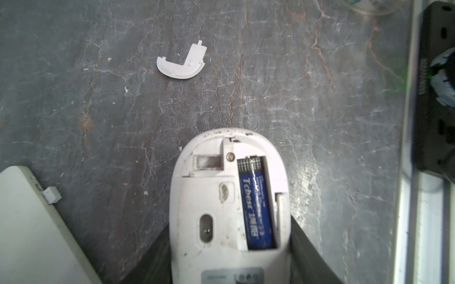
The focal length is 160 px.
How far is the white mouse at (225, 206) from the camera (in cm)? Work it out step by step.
Real span ≈ 5.3 cm
Edge pixels: (169, 206), (289, 206)
Apparent span = 289 − 169 = 120 px
Depth = focal length × real span ÷ apparent span = 160 × 5.3 ÷ 120 = 7.1 cm
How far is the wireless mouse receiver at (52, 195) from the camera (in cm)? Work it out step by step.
Real span ≈ 1.7 cm
Edge pixels: (47, 187), (56, 202)
Apparent span = √((56 − 47)² + (202 − 187)²) = 17 px
Depth = focal length × real span ÷ apparent span = 160 × 1.7 ÷ 17 = 16.0 cm
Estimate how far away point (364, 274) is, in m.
0.141
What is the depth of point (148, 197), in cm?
15.8
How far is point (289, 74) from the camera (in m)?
0.185
